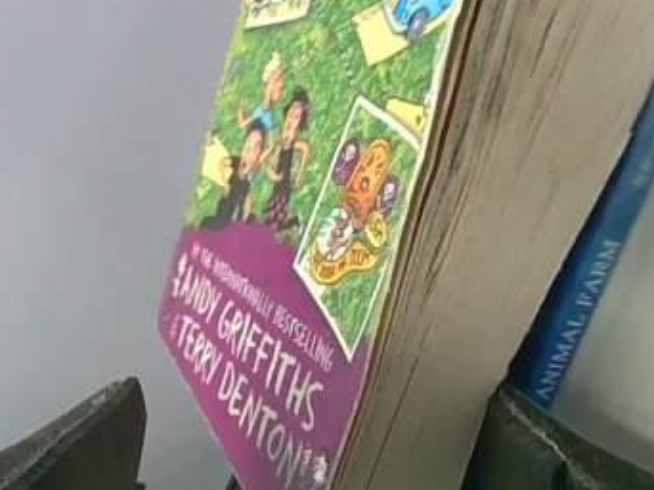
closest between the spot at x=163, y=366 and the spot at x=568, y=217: the spot at x=568, y=217
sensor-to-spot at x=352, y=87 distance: 0.143 m
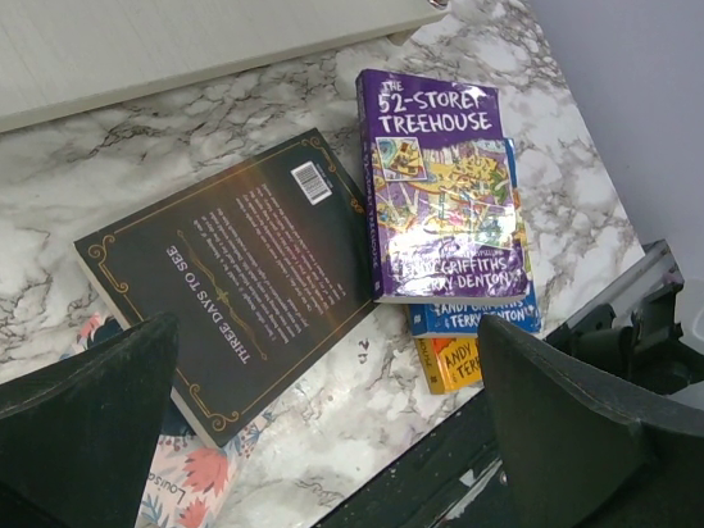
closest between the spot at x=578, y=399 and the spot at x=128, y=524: the spot at x=578, y=399
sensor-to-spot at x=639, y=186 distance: 0.743 m
